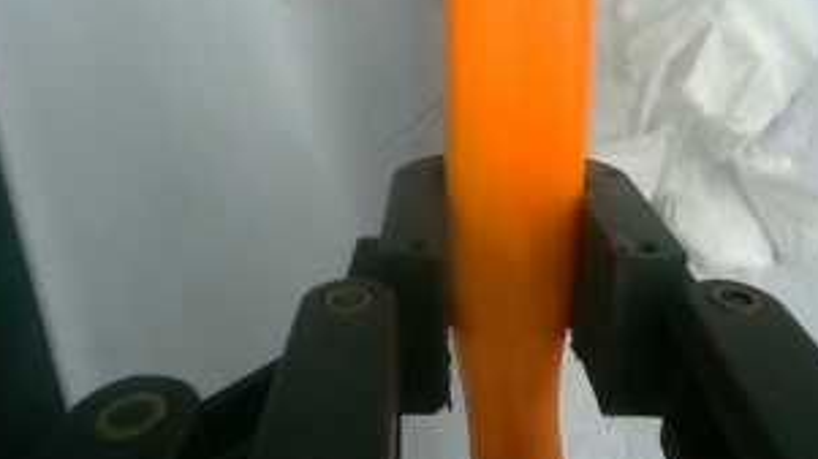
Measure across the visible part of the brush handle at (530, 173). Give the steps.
Real span ≈ 2.1 cm
Opposite edges: (447, 173), (582, 173)
Span in the image = 582 − 447 = 135 px
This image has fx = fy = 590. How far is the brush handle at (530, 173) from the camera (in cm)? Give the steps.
Distance = focal length × real span ÷ span in the image = 590 × 2.1 ÷ 135 = 9.2 cm
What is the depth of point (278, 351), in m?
0.168
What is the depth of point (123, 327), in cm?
16.6
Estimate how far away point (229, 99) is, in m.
0.175
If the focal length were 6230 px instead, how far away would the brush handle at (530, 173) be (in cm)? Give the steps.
Distance = focal length × real span ÷ span in the image = 6230 × 2.1 ÷ 135 = 96.9 cm
